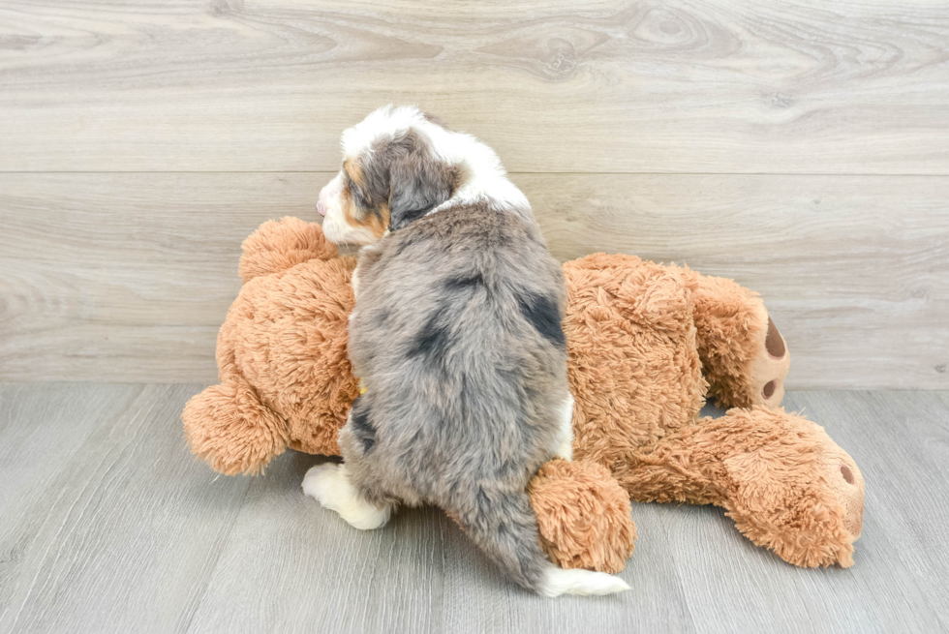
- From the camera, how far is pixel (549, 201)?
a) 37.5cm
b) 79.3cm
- b
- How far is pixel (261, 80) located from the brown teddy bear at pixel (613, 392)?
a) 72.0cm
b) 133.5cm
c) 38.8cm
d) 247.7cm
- c
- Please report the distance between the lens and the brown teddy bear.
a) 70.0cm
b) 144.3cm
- a
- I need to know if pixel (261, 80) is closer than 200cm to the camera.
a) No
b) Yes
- b
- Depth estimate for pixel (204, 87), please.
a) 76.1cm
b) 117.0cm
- a
